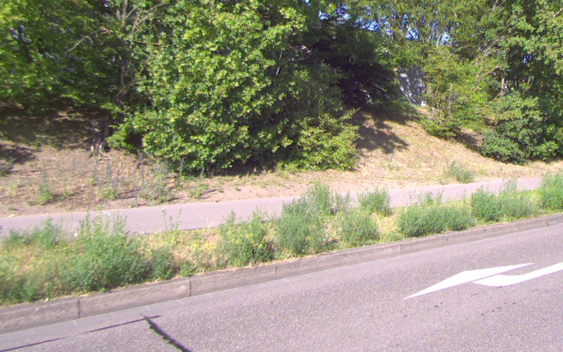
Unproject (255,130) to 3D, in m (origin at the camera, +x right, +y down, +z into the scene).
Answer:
(-0.57, -1.01, 11.68)

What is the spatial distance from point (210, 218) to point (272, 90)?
4084 millimetres

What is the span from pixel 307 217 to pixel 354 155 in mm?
6683

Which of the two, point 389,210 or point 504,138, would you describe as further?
point 504,138

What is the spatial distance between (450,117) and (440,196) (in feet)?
28.8

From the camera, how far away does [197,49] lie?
35.3ft

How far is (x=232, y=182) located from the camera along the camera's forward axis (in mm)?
10914

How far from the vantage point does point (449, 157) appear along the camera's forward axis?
16.1 meters

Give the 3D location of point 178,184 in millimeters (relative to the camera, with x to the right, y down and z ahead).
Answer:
(-1948, 136, 10145)

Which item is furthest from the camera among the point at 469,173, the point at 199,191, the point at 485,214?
the point at 469,173

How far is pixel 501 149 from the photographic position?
16866mm

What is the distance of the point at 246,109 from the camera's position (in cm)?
1068

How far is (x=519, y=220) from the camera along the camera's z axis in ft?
28.1

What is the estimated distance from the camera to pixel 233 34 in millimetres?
10857

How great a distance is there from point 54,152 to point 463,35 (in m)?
17.2

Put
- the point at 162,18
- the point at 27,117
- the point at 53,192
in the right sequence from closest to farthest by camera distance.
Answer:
the point at 53,192 < the point at 162,18 < the point at 27,117

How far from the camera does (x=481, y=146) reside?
1779cm

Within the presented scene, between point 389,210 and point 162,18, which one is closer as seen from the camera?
point 389,210

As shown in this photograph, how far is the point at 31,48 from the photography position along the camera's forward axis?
1055cm

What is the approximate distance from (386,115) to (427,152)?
9.27ft

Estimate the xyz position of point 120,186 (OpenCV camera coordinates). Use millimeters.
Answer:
(-2825, 162, 9461)

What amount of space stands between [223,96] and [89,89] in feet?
8.91

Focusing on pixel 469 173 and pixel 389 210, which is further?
pixel 469 173
